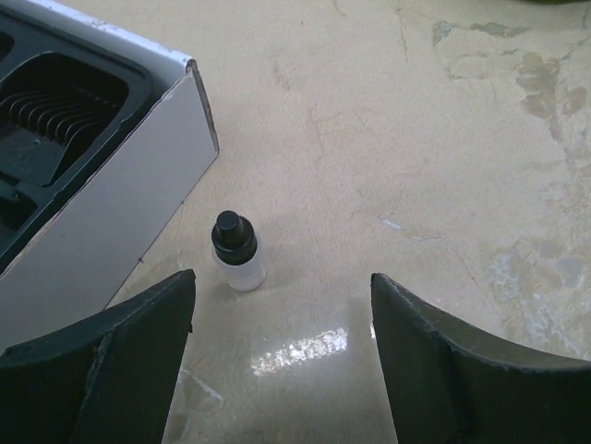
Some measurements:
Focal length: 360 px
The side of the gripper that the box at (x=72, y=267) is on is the left.
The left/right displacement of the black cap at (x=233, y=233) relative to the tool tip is fifteen millimetres left.
